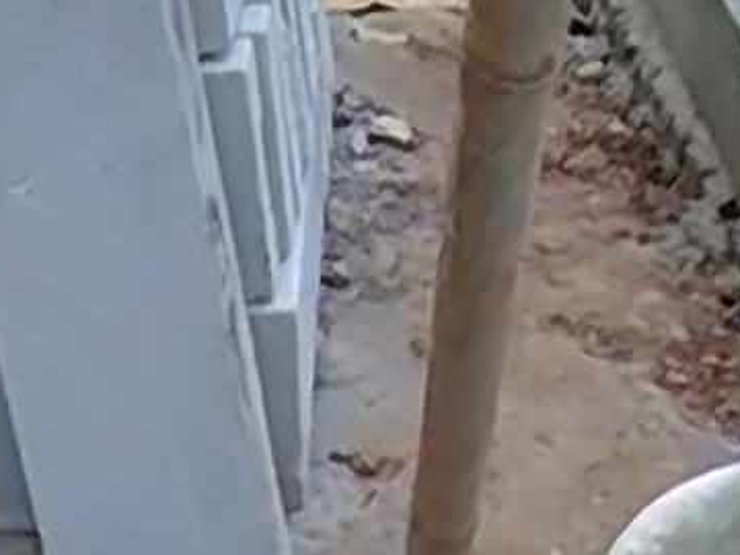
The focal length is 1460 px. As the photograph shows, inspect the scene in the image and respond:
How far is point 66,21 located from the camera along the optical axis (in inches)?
40.87

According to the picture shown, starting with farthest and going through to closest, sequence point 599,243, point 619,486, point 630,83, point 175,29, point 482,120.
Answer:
point 630,83
point 599,243
point 619,486
point 175,29
point 482,120

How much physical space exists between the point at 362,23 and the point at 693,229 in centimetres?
93.4

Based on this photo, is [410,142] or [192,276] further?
[410,142]

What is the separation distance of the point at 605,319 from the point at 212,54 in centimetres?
63.5

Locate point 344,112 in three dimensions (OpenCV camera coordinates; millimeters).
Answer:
(-40, -251, 2218)

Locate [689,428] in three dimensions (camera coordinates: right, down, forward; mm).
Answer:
(290, 138, 1383)

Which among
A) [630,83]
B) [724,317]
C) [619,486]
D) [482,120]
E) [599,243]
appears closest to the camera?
[482,120]

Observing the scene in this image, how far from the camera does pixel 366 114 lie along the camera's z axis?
2194 mm

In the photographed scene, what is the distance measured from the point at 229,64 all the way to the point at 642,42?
137.8cm

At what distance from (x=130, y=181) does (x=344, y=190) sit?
3.000ft

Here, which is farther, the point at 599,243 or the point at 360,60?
the point at 360,60

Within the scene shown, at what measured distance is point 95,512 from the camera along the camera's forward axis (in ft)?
3.641

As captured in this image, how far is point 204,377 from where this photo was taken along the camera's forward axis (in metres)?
1.078

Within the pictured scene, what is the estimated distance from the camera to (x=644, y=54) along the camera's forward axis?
7.759 ft

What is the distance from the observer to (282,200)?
1.263 m

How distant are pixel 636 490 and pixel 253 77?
0.487 m

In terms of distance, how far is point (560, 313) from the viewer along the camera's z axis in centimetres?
159.6

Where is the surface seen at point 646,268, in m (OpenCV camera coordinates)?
(0.319, -0.011, 1.751)

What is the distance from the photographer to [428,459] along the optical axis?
1.002m

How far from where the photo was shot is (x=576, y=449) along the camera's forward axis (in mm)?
1337

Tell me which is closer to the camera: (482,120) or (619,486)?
(482,120)

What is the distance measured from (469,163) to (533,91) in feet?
0.246
